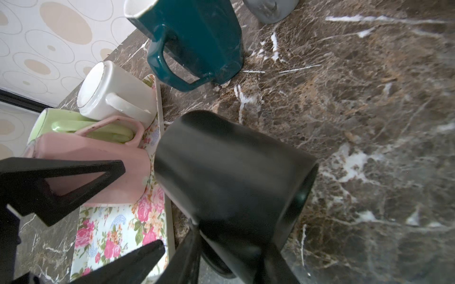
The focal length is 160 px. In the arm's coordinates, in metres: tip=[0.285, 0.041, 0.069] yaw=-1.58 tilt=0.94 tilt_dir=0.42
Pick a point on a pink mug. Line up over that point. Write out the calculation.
Pink mug: at (135, 173)
Spot straight below the gripper: (227, 231)
Error right in the image ≈ -0.156 m
Error up in the image ≈ 0.050 m
Image right, in the arm's axes = (cos(yaw), sin(yaw)) = (cos(-1.58), sin(-1.58)) = (-0.009, -1.000)
Image up, in the arm's axes = (-sin(yaw), cos(yaw)) = (1.000, -0.009)
Move = error right · image right + error up · image up = -0.156 · (-0.009, -1.000) + 0.050 · (1.000, -0.009) = (0.051, 0.156) m
New position = tip + move = (0.285, 0.041) + (0.051, 0.156) = (0.336, 0.197) m
Length of the move = √(0.051² + 0.156²) = 0.164 m
Lined up to begin with (within 0.02 m)? 0.164 ≥ 0.02, so no
